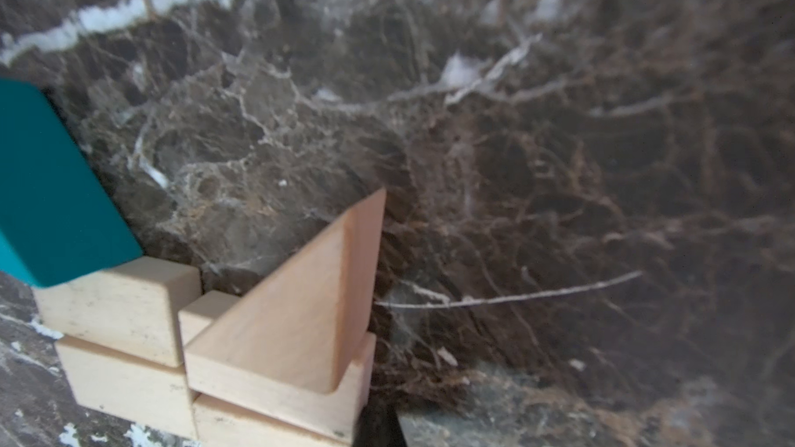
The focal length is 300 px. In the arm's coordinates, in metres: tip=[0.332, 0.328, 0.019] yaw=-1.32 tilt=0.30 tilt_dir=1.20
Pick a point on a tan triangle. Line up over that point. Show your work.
Tan triangle: at (290, 334)
Going straight down, the gripper lands at: (383, 405)
Error right in the picture ≈ -0.012 m
Error up in the picture ≈ 0.042 m
Picture right, in the arm's axes = (cos(yaw), sin(yaw)) = (cos(-1.32), sin(-1.32)) = (0.248, -0.969)
Picture up, in the arm's axes = (-sin(yaw), cos(yaw)) = (0.969, 0.248)
Move = error right · picture right + error up · picture up = -0.012 · (0.248, -0.969) + 0.042 · (0.969, 0.248) = (0.038, 0.022) m
New position = tip + move = (0.332, 0.328) + (0.038, 0.022) = (0.370, 0.350) m
Distance to move = √(0.038² + 0.022²) = 0.044 m
Lined up to begin with (within 0.02 m)? 0.044 ≥ 0.02, so no
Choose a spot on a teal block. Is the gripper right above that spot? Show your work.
Teal block: at (41, 223)
Going straight down, the gripper lands at: (383, 405)
Error right in the picture ≈ -0.092 m
Error up in the picture ≈ 0.060 m
Picture right, in the arm's axes = (cos(yaw), sin(yaw)) = (cos(-1.32), sin(-1.32)) = (0.248, -0.969)
Picture up, in the arm's axes = (-sin(yaw), cos(yaw)) = (0.969, 0.248)
Move = error right · picture right + error up · picture up = -0.092 · (0.248, -0.969) + 0.060 · (0.969, 0.248) = (0.035, 0.104) m
New position = tip + move = (0.332, 0.328) + (0.035, 0.104) = (0.367, 0.432) m
Distance to move = √(0.035² + 0.104²) = 0.110 m
Lined up (within 0.02 m)? 0.110 ≥ 0.02, so no
